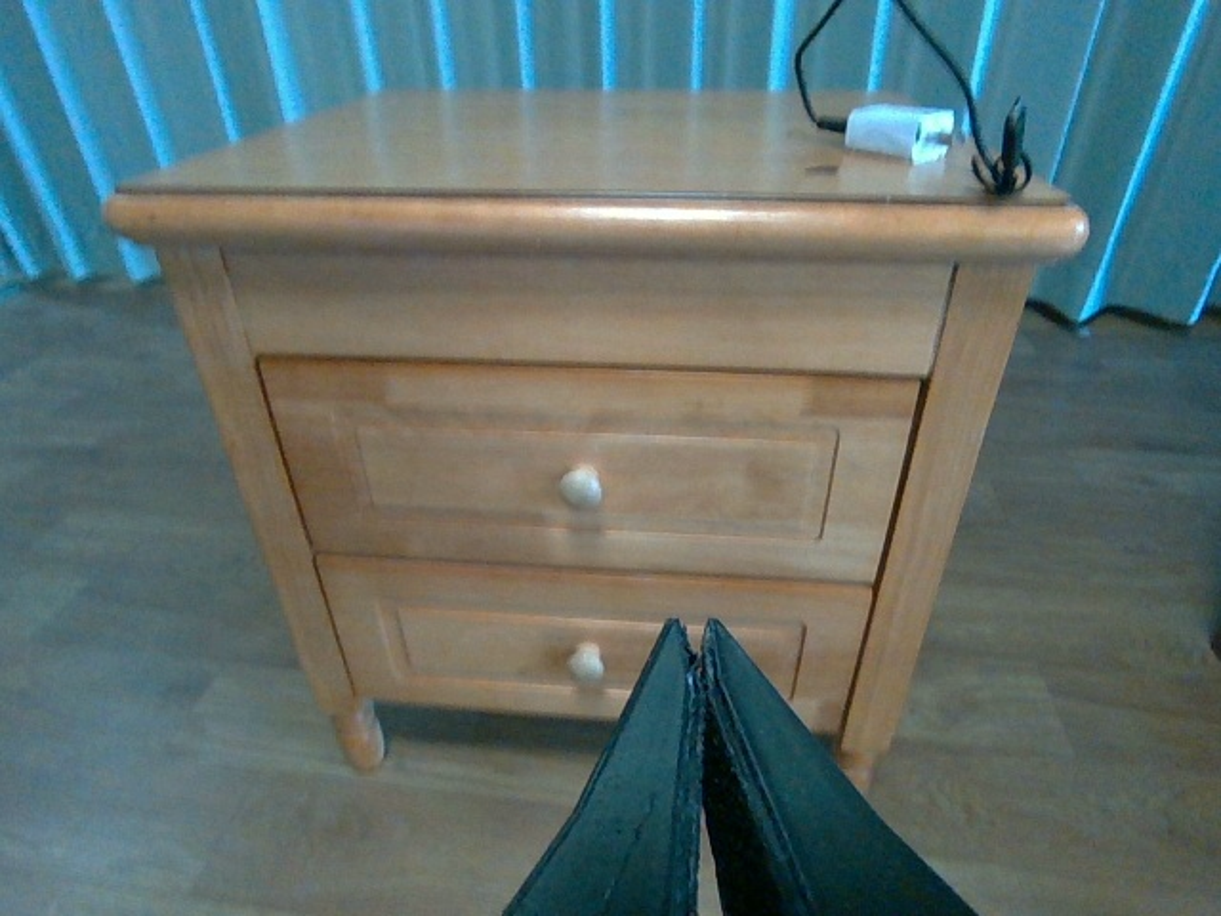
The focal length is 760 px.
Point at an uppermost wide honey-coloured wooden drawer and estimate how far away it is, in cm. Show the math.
Location: (807, 315)
Endpoints: (236, 299), (941, 320)
Span in the image = sqrt((941 - 236)^2 + (320 - 299)^2) = 705 px
True span: about 36.7 cm
Depth = focal length * true span / span in the image = 760 * 36.7 / 705 = 39.6 cm
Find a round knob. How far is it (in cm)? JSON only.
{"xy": [579, 485], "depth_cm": 44.2}
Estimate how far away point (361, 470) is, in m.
0.465
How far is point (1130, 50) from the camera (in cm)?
118.3
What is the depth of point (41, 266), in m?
1.673
